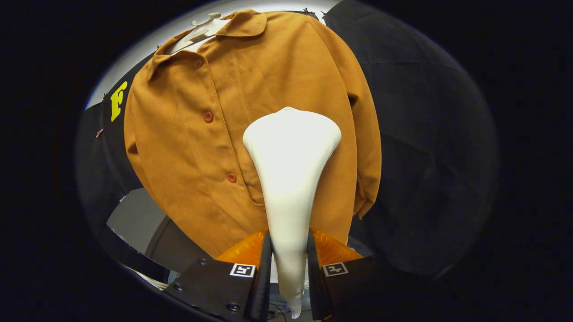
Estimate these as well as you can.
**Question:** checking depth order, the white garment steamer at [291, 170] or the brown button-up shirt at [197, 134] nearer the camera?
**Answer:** the white garment steamer

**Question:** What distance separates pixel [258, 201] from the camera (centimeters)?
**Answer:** ~20.6 cm

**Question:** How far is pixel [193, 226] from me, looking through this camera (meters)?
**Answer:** ~0.219 m

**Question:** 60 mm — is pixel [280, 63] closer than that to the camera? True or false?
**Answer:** false

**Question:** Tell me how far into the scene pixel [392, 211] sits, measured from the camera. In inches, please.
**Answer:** ~21.2 in

